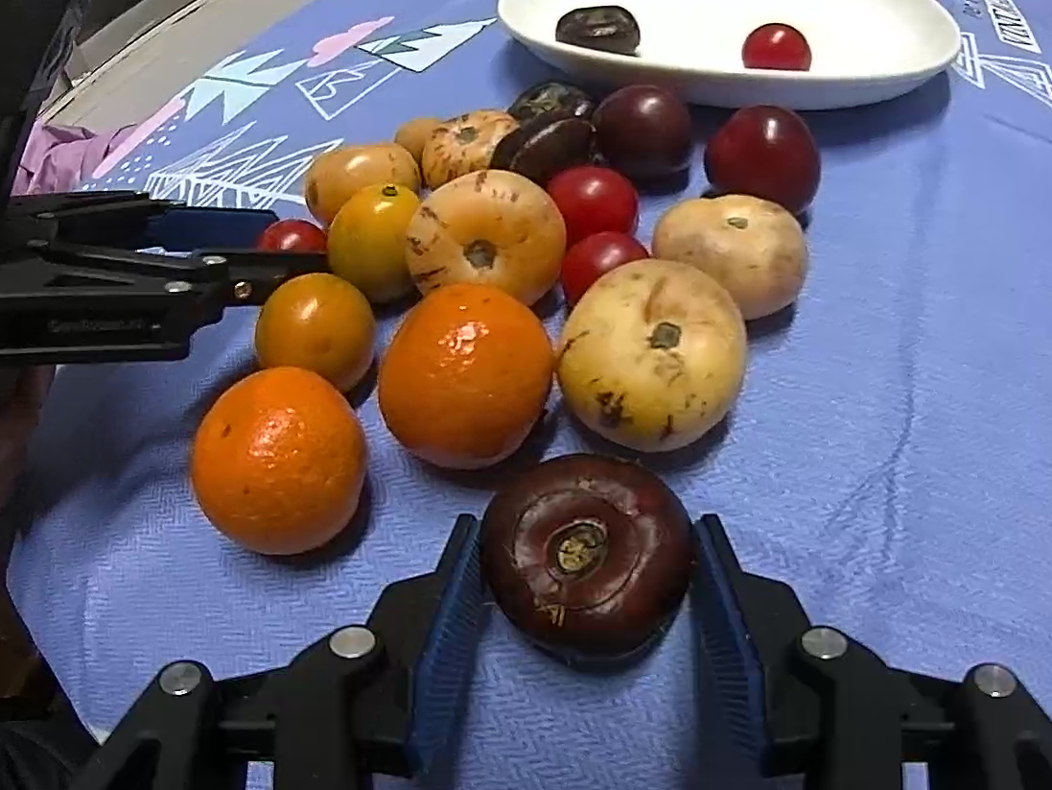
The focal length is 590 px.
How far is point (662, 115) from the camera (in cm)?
19.1
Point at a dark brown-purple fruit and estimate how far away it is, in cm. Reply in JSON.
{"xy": [586, 539], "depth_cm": 11.1}
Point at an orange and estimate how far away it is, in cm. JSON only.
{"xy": [277, 457], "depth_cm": 11.8}
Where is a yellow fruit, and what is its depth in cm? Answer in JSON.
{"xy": [367, 253], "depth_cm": 17.1}
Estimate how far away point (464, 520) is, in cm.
11.7
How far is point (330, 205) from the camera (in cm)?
19.1
